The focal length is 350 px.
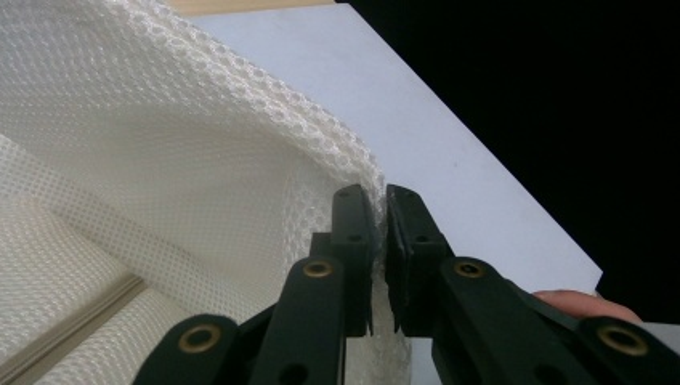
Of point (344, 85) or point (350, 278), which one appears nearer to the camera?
point (350, 278)

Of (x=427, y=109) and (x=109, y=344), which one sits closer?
(x=109, y=344)

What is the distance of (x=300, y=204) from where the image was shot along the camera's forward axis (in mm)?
139

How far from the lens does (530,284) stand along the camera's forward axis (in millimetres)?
365

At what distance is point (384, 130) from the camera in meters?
0.395

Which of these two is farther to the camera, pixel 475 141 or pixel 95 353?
pixel 475 141

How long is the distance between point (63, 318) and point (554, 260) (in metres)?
0.445

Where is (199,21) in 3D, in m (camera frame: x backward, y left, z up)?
(-0.365, 0.148, 0.181)

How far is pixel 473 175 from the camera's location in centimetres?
41.8

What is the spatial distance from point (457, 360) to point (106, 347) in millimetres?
177

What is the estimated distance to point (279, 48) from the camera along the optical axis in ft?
1.290

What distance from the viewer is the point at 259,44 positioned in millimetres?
383

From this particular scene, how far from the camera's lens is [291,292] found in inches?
2.57

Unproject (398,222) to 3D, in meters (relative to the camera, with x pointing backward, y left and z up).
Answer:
(-0.089, -0.015, -0.008)

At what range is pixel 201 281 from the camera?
0.658 ft

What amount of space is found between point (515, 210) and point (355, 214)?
0.385 meters

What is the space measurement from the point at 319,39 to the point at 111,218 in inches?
12.91
